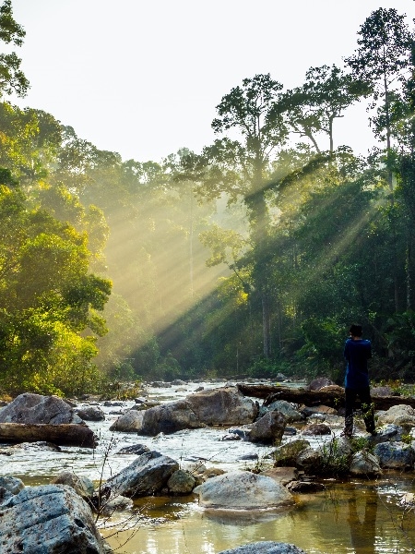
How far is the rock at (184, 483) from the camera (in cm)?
700.4
